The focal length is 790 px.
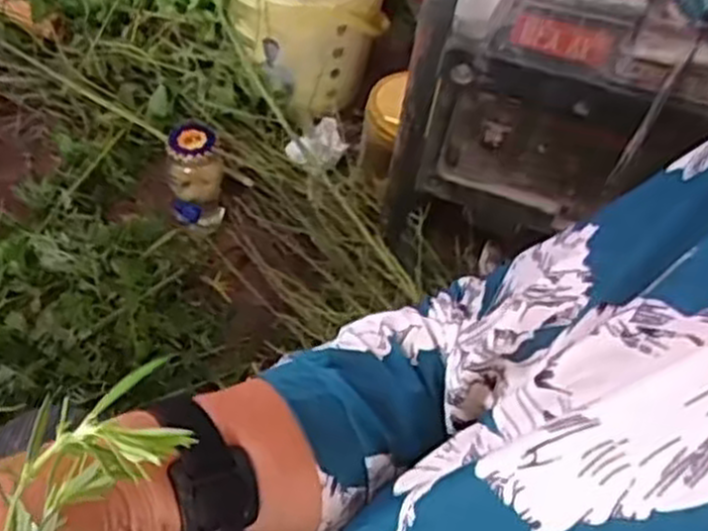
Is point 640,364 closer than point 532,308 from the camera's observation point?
Yes

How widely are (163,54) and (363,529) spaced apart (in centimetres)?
110.2

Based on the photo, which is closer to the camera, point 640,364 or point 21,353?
point 640,364

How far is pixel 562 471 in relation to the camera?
9.62 inches

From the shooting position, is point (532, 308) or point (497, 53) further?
point (497, 53)

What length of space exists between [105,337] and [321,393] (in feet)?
2.28

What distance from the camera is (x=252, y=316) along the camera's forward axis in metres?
1.09

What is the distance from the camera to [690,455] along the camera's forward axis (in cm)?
22.1

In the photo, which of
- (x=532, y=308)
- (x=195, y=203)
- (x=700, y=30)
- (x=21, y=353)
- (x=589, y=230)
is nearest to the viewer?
(x=532, y=308)

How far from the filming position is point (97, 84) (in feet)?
4.13

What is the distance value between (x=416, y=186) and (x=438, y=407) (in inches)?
26.63

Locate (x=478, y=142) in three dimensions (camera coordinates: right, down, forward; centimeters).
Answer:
(13.3, -13.5, 95.8)

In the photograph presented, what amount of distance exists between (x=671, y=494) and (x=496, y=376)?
0.12m

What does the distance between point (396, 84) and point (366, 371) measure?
0.85 m

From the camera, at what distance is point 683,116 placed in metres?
0.82

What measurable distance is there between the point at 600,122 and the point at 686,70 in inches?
3.64

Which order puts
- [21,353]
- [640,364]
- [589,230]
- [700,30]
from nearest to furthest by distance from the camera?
[640,364] → [589,230] → [700,30] → [21,353]

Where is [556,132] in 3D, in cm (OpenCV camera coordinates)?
(20.3, -13.5, 90.8)

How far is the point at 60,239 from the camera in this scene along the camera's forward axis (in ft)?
3.32

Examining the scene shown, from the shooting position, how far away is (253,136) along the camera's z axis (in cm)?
125.1

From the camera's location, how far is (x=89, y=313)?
3.179 ft

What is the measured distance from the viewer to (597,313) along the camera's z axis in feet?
0.95

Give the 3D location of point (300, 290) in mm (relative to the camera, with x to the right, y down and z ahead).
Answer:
(-73, 35, 1034)
